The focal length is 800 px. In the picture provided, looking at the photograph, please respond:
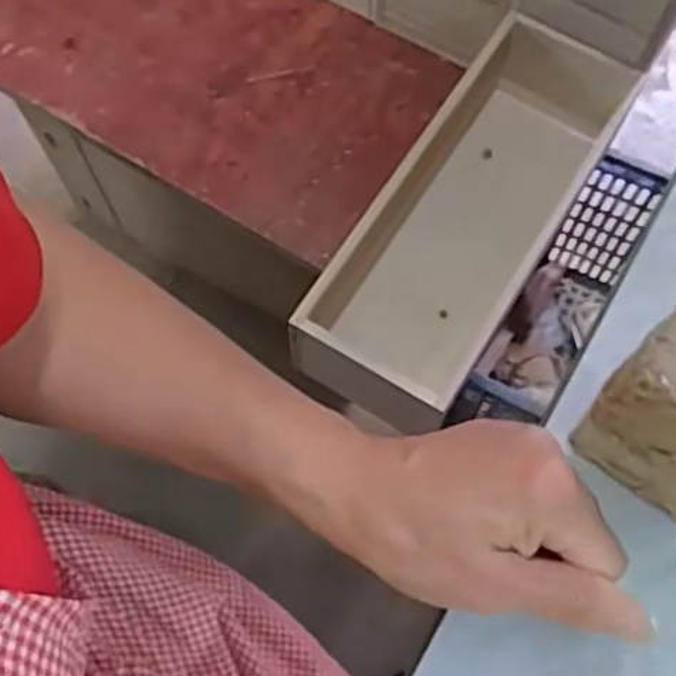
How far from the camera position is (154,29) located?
2.541 ft

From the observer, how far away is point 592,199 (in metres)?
1.02

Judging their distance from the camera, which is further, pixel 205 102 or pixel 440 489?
pixel 205 102

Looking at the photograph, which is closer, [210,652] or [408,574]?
[408,574]

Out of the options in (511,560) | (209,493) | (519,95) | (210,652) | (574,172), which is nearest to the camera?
(511,560)

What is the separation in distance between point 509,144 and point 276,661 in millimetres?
488

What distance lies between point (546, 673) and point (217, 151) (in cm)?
52.7

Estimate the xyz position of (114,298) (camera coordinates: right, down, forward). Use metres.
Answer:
(-0.089, -0.015, 0.319)

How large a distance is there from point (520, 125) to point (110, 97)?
1.245 feet

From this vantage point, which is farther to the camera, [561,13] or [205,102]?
[205,102]

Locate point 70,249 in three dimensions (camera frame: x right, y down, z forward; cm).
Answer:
(-10.6, -3.5, 31.6)

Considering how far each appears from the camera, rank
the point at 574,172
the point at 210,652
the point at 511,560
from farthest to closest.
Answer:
the point at 574,172, the point at 210,652, the point at 511,560

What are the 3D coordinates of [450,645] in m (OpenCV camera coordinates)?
(0.049, 0.135, 0.344)

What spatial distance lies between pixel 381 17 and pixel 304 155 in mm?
170

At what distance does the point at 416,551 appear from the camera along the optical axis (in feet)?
0.95

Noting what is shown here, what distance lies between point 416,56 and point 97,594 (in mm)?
594

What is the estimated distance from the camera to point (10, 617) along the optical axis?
0.18m

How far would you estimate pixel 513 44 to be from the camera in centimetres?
70.2

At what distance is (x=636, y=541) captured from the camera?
0.36 m

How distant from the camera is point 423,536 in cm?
28.8

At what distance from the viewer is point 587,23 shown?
62.6 centimetres

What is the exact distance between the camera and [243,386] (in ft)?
1.04

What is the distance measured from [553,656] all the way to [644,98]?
1123mm
